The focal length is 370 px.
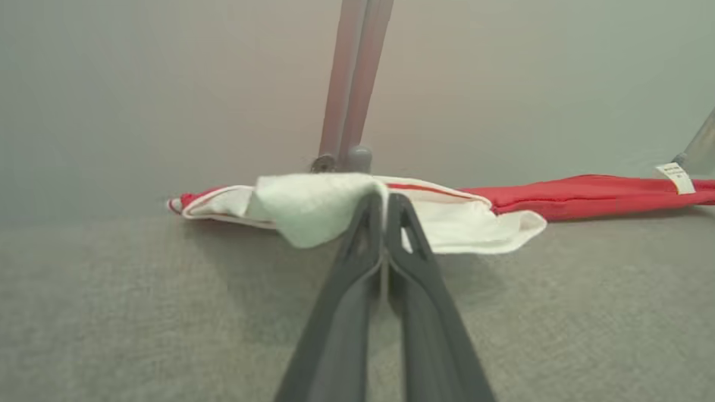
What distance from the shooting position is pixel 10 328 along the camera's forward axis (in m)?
0.13

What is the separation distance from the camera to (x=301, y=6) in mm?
390

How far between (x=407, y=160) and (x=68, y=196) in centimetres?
43.8

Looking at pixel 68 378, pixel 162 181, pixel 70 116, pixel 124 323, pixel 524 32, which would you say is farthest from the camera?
pixel 524 32

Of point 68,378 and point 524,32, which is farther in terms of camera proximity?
point 524,32

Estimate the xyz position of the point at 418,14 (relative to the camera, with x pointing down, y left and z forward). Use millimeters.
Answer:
(-234, -78, 453)

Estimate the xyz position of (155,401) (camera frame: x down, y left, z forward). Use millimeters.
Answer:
(63, 63, 119)

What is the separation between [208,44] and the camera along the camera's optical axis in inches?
14.93

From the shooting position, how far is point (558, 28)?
21.17 inches

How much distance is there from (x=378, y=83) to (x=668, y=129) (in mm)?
759

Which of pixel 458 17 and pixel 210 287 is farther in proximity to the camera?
pixel 458 17

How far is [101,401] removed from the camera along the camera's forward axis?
0.12 m

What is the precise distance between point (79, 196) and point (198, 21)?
237mm

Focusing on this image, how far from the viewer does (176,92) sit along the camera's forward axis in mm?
395

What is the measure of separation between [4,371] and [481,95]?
580mm

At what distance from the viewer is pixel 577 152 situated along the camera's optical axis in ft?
2.39

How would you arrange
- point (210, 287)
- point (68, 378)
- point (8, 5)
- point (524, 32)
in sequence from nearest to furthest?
point (68, 378), point (210, 287), point (8, 5), point (524, 32)

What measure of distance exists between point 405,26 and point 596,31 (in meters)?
0.35

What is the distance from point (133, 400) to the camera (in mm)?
118

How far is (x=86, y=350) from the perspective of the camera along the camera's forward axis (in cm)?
13.0

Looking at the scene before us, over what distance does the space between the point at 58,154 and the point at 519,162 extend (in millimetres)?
684

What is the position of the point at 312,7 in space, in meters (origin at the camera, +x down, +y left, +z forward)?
(-0.210, 0.049, 0.395)

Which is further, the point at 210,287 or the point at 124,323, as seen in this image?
the point at 210,287
